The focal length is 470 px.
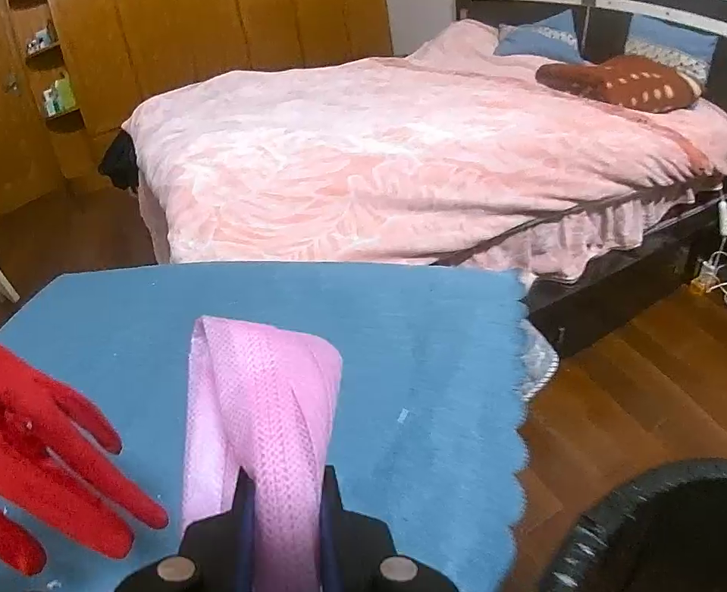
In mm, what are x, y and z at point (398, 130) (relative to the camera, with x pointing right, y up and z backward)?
(72, 305, -823)

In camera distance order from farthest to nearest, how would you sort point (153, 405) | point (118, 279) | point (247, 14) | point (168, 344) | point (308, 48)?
1. point (308, 48)
2. point (247, 14)
3. point (118, 279)
4. point (168, 344)
5. point (153, 405)

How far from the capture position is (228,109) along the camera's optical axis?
47.40 inches

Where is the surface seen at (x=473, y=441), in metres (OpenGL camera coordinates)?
(0.076, -0.094, -0.294)

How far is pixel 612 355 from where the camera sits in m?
1.05

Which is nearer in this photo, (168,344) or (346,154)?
(168,344)

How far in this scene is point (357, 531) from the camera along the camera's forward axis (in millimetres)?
84

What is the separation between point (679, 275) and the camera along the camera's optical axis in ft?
4.09

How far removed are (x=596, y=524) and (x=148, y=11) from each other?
3.19 metres

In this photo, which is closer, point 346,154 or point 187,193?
point 187,193

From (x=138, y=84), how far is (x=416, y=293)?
2.87m

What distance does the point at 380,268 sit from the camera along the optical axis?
18.87 inches

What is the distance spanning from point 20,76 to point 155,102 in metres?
2.01

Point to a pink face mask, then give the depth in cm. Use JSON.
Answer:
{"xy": [261, 417], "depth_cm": 11.4}

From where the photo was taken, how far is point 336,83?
1.48m

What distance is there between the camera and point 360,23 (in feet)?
10.06

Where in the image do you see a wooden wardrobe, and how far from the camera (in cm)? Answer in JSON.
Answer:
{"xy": [147, 23], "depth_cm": 234.4}

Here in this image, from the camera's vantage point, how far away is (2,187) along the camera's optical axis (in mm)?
2646

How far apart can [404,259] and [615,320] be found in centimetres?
75.6
